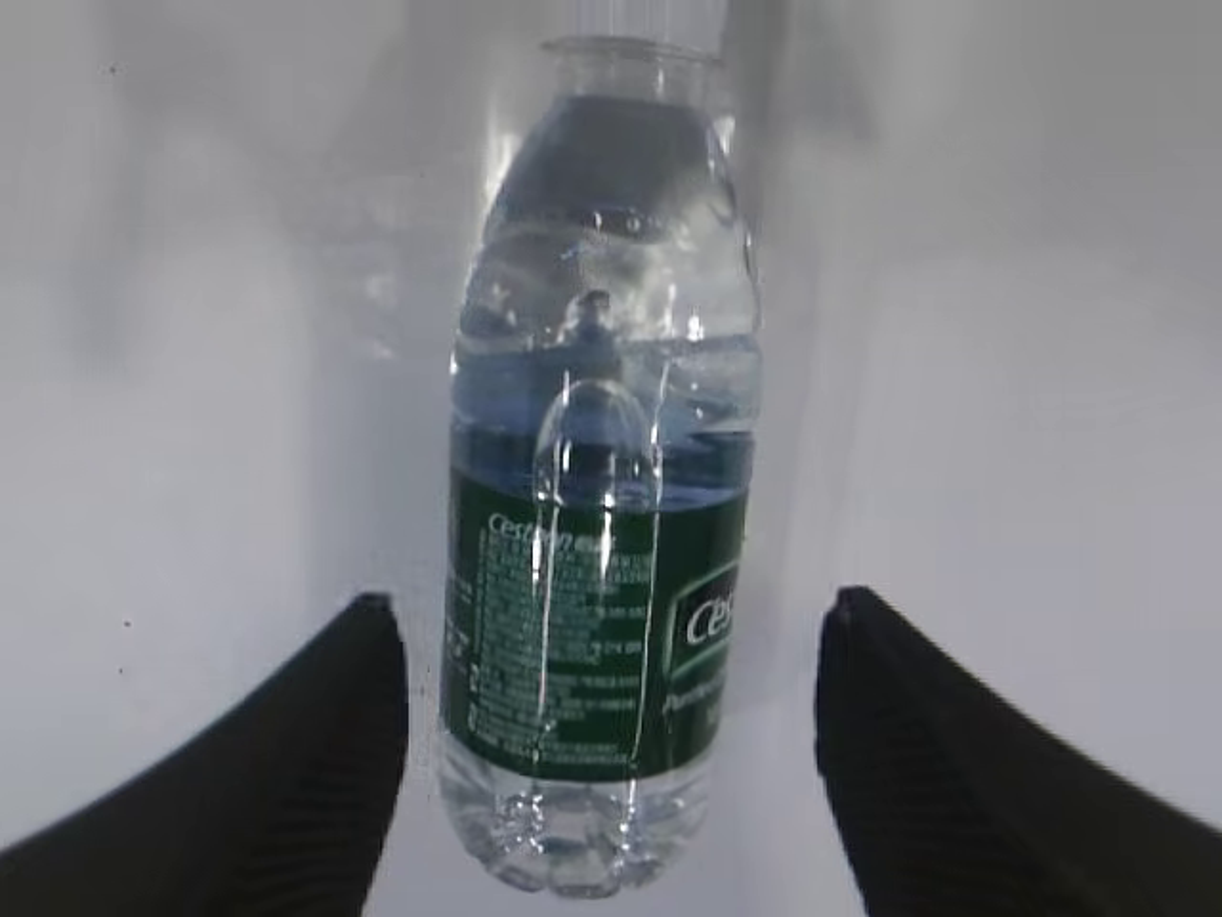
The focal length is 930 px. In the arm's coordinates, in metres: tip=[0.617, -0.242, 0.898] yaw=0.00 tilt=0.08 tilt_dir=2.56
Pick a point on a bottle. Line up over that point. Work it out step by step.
Bottle: pixel (608, 354)
Going straight down, the gripper lands at: (618, 473)
Error right in the picture: about -0.002 m
Error up in the picture: about 0.020 m
Picture right, in the arm's axes = (cos(yaw), sin(yaw)) = (cos(0.00), sin(0.00)) = (1.000, 0.000)
Picture up, in the arm's axes = (-sin(yaw), cos(yaw)) = (0.000, 1.000)
Move = error right * picture right + error up * picture up = -0.002 * (1.000, 0.000) + 0.020 * (0.000, 1.000) = (-0.002, 0.020) m
New position = tip + move = (0.617, -0.242) + (-0.002, 0.020) = (0.615, -0.222) m
Distance to move = sqrt((-0.002)^2 + 0.020^2) = 0.02010 m
Lined up already (within 0.02 m)? 0.02010 >= 0.02, so no
